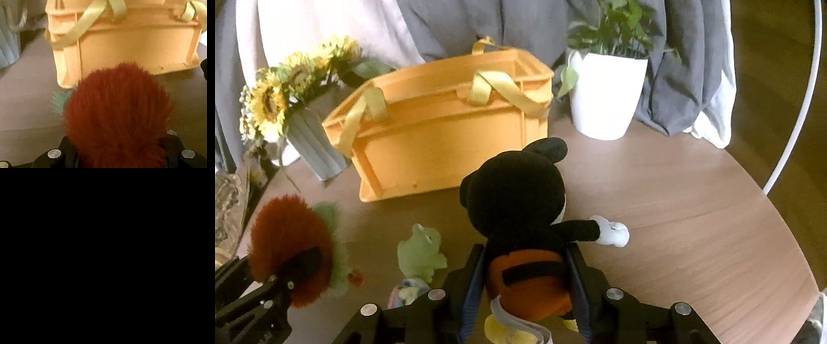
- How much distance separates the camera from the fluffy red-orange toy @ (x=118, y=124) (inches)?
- 3.3 inches or so.
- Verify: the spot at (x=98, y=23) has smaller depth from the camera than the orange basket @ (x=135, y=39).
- Yes
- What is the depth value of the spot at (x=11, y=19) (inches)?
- Approximately 11.6 inches.
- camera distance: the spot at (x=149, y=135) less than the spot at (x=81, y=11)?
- Yes
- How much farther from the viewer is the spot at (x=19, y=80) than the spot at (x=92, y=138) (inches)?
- Estimated 9.7 inches.
